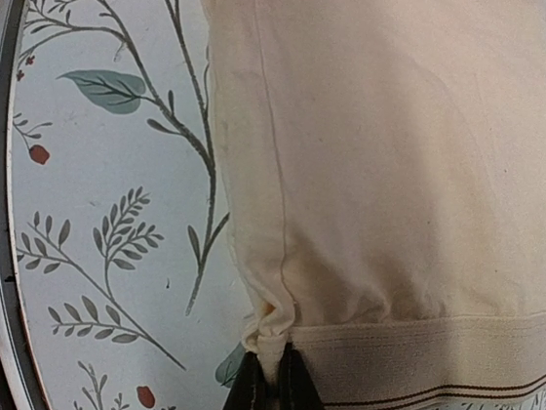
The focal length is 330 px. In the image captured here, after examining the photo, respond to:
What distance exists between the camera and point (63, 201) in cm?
9.2

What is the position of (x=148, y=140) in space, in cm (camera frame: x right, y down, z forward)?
(-3.9, -2.0, 9.9)

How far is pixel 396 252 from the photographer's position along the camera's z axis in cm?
11.0

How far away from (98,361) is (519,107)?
0.205 m

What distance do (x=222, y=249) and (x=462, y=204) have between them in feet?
0.302

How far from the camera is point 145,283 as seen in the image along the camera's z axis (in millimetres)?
95

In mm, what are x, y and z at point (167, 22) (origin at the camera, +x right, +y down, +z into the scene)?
(-38, -65, 103)

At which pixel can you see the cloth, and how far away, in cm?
(394, 157), 11.2 cm

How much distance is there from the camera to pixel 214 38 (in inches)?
4.17

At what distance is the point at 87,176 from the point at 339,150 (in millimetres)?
84

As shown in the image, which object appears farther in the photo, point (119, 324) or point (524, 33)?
point (524, 33)

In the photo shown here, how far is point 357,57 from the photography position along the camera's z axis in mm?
114

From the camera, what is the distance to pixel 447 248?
113 mm

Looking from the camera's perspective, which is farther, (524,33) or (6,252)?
(524,33)

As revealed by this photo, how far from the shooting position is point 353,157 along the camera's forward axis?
11.0 cm

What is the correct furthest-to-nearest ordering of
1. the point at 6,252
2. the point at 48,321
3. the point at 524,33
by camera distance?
1. the point at 524,33
2. the point at 6,252
3. the point at 48,321

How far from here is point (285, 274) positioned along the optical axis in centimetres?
10.3

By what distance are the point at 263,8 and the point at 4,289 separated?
0.506ft
